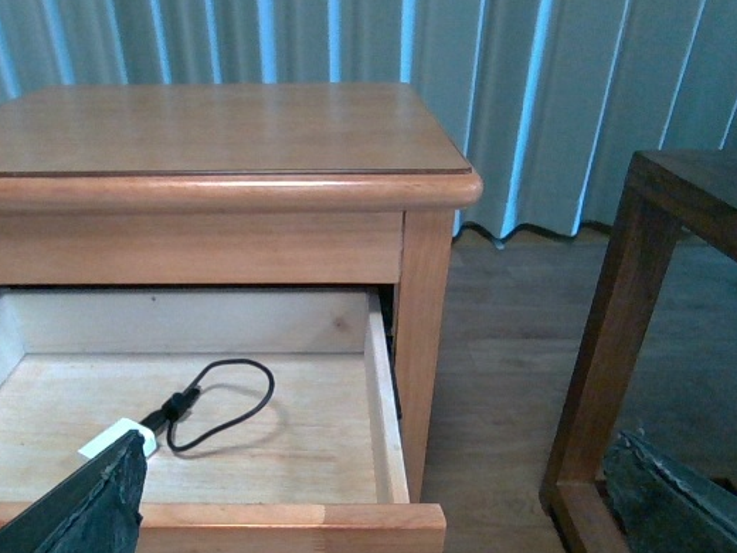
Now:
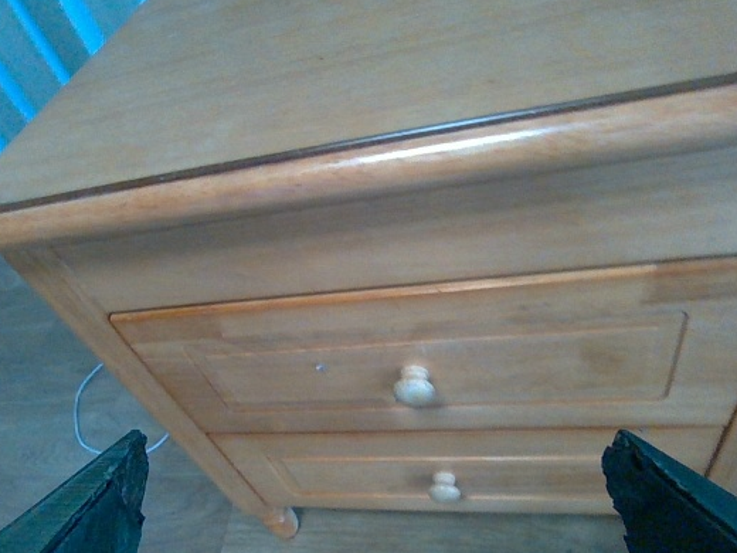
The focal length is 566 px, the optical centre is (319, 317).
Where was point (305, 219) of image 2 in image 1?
[109, 222]
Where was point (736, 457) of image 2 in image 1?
hidden
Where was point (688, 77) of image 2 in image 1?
[324, 171]
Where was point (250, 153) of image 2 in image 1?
[80, 171]
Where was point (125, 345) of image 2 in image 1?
out of view
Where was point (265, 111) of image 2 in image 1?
[96, 156]
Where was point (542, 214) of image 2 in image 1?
[256, 241]
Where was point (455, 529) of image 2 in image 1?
out of view
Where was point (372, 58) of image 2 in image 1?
[173, 144]
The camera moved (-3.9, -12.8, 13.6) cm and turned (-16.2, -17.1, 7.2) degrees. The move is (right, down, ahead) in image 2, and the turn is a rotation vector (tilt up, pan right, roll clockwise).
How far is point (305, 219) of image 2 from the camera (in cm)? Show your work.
In image 1: (109, 222)
Lens distortion: small
Corrected for the turn = (109, 222) rotated by (16.2, 17.1, -7.2) degrees = (257, 75)
Parallax in y = 75 - 219 = -144 px
Pixels from centre = 75 - 317 = -242 px
Depth = (focal length × move down - pixels from centre × move ahead) / parallax = (566 × (-12.8) - (-242) × 13.6) / (-144) = (-7244.8 - (-3291.2)) / (-144) = -3953.6 / (-144) = 27.5 cm
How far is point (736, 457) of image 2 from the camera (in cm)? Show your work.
In image 1: hidden, so can't triangulate
Estimated depth ≈ 37.3 cm
